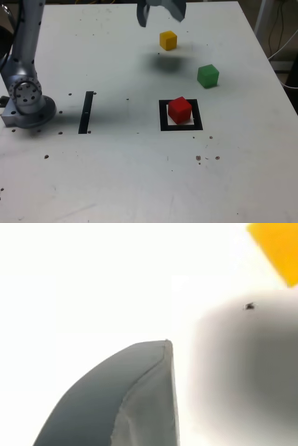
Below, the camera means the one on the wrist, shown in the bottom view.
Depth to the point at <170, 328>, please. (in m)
0.255 meters

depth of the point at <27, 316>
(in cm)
28.1 centimeters

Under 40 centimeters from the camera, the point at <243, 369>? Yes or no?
yes

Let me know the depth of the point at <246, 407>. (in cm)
26.0 centimeters

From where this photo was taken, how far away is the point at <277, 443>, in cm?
26.2 centimeters

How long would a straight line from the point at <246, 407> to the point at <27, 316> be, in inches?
7.2 inches

